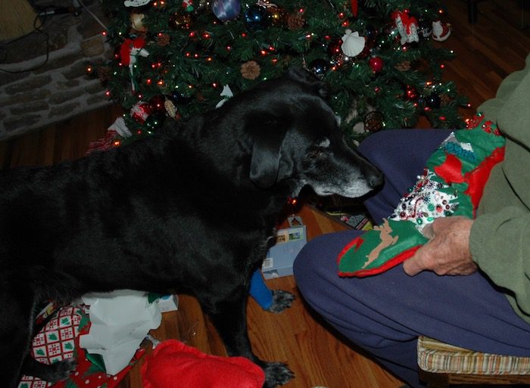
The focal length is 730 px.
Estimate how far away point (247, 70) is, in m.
1.54
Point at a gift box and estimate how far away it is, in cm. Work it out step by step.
Position in the image: (284, 251)
Edges: (267, 278), (300, 221)
Span in pixels = √((300 − 267)² + (278 − 221)²) = 66 px
Real span ≈ 14.5 cm
Distance = focal length × real span / span in pixels = 730 × 14.5 / 66 = 160.4 cm
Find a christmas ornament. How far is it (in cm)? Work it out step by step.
Position in the image: (132, 55)
Edges: (132, 91), (135, 38)
Span in pixels = √((135 − 132)² + (91 − 38)²) = 53 px
Real span ≈ 12.5 cm
Distance = focal length × real span / span in pixels = 730 × 12.5 / 53 = 172.2 cm
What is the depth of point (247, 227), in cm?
132.3
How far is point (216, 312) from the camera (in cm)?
137.7
